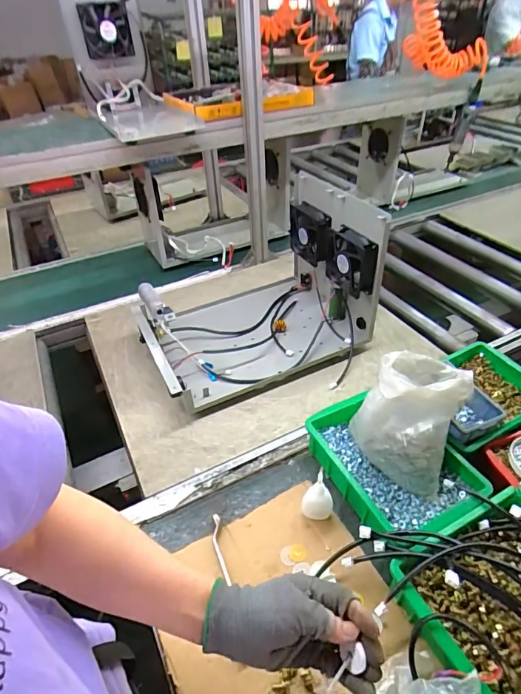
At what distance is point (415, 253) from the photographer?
140.6cm

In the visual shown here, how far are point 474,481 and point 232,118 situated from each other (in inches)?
37.86

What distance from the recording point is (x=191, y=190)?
178.6 cm

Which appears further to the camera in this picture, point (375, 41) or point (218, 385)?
point (375, 41)

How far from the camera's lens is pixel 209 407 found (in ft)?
2.708

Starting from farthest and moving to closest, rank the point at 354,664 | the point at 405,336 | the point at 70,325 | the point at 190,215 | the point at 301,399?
the point at 190,215 > the point at 70,325 > the point at 405,336 > the point at 301,399 > the point at 354,664

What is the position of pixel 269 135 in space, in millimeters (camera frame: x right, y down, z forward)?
(24, -561, 1101)

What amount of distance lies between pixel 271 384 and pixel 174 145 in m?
0.629

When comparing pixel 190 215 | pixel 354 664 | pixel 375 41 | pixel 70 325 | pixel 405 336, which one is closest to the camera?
pixel 354 664

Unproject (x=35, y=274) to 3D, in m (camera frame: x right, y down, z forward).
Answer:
(-0.702, -0.228, 1.301)

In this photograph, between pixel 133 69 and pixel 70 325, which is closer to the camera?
pixel 70 325

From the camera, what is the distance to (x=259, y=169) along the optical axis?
116.2 cm

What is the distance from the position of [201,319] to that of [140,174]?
19.90 inches

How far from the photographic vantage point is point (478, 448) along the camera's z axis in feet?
2.154

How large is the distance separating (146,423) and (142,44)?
1.376 meters

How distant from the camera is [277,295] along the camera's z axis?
1.101 metres

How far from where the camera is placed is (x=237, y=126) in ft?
3.434

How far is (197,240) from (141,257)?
186 millimetres

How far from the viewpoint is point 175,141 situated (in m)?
1.001

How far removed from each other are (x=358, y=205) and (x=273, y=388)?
0.417 metres

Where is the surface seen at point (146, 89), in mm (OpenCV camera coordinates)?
(-332, -747, 1210)

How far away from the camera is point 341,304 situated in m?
0.993

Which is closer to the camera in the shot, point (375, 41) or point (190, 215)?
point (190, 215)
